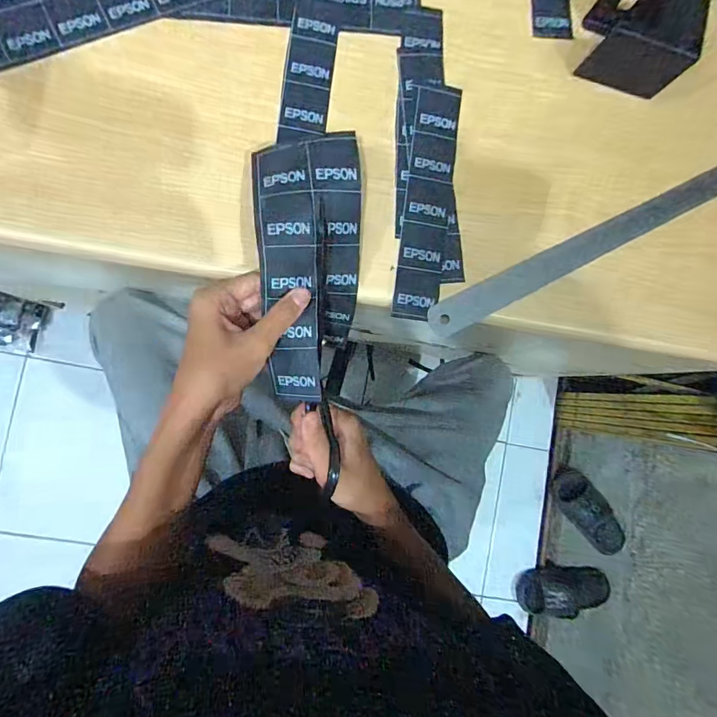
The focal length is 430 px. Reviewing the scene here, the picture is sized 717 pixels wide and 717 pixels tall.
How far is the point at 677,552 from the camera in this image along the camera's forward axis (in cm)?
117.2

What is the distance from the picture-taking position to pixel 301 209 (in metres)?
0.325

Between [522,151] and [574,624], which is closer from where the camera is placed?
[522,151]

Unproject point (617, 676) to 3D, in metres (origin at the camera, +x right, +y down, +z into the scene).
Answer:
(0.669, 0.825, 1.123)

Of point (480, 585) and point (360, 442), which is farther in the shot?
point (480, 585)

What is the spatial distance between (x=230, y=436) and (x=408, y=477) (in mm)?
227

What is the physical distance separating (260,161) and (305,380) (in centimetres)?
17.3

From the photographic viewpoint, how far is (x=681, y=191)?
1.369 feet

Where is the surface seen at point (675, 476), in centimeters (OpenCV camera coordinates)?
(85.2, 31.9, 117.9)

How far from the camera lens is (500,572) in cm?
112.8

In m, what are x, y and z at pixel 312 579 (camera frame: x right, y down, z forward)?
(-0.038, 0.184, 0.359)

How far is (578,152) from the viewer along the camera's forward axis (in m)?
0.411

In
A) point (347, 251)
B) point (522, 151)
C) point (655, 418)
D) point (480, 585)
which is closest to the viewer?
point (347, 251)

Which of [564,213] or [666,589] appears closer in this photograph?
[564,213]

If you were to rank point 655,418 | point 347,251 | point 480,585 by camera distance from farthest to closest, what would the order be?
1. point 480,585
2. point 655,418
3. point 347,251

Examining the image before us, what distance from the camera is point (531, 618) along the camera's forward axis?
1.112 m

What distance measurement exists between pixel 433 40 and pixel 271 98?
0.157m

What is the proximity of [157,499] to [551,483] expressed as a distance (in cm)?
110.3

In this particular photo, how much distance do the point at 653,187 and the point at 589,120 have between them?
0.087 meters

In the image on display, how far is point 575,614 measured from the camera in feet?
3.660

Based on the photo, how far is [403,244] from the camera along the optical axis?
37.3 cm

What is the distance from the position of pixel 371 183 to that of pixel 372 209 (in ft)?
0.076

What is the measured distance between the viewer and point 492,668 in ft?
1.156
